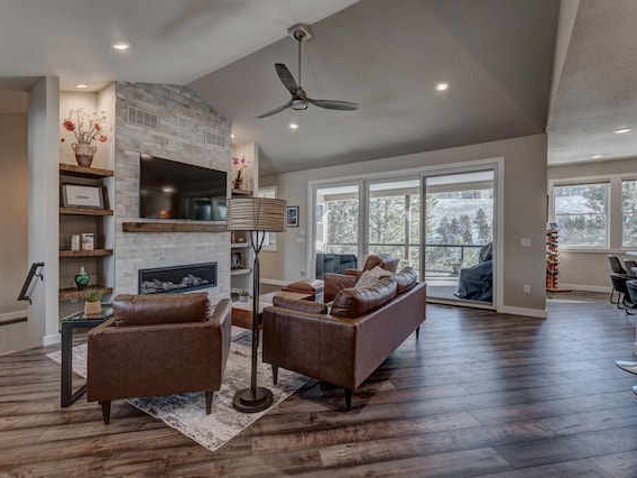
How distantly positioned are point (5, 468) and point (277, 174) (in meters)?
6.81

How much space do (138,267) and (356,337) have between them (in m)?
3.56

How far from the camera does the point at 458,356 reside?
3.40m

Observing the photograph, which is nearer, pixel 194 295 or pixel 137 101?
pixel 194 295

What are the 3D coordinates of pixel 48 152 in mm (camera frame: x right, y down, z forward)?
(-3052, -983, 3542)

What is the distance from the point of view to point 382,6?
3.28m

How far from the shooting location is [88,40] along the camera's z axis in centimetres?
300

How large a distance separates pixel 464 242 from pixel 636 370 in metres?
2.94

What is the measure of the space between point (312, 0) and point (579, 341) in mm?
4714

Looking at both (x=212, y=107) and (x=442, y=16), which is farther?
(x=212, y=107)

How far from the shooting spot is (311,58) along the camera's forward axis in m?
4.09

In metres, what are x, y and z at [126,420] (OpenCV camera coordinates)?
(-1.30, 1.22, 2.14)

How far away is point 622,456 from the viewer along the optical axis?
6.31 feet

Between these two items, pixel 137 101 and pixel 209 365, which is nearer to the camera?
pixel 209 365

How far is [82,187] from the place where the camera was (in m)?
3.99

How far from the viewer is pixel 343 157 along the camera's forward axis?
6.58 metres

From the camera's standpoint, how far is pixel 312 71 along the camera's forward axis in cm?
430

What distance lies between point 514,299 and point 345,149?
3838 millimetres

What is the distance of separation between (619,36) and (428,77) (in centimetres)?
200

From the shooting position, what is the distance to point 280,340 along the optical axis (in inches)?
100

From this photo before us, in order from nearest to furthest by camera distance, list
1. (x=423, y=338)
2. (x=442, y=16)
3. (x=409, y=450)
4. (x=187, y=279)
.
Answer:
(x=409, y=450) → (x=442, y=16) → (x=423, y=338) → (x=187, y=279)

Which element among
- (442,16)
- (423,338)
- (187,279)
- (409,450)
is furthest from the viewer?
(187,279)

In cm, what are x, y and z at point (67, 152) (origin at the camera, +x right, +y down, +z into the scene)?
(-327, -113, 410)
